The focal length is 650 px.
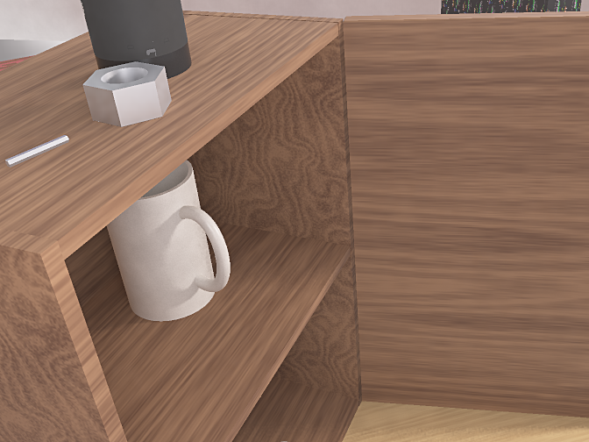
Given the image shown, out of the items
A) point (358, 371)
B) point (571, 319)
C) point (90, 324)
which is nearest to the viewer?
point (90, 324)

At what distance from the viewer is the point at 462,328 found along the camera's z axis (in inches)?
24.45

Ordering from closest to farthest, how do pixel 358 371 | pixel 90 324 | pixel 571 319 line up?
1. pixel 90 324
2. pixel 571 319
3. pixel 358 371

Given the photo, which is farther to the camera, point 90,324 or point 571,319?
point 571,319

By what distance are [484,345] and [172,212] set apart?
0.336 m

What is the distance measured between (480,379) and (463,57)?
33.7cm

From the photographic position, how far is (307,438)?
0.660m

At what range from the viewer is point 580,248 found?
1.798ft

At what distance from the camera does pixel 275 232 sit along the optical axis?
0.618 metres

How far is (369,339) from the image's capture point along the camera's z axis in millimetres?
652

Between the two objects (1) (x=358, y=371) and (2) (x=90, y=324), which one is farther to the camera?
(1) (x=358, y=371)

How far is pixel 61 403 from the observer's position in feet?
1.017

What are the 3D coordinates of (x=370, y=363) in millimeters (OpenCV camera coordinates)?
(78, 147, 670)

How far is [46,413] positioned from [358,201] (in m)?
0.320

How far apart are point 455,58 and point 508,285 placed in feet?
0.721

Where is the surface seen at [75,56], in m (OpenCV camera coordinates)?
(-0.151, -0.114, 0.461)

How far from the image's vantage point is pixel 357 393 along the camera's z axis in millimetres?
692

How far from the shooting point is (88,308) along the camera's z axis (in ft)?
1.800

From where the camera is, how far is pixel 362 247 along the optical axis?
23.32 inches

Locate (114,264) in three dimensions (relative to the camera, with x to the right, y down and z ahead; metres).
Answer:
(-0.157, 0.038, 0.580)

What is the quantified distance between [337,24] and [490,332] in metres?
0.327

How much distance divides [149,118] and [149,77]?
0.85 inches
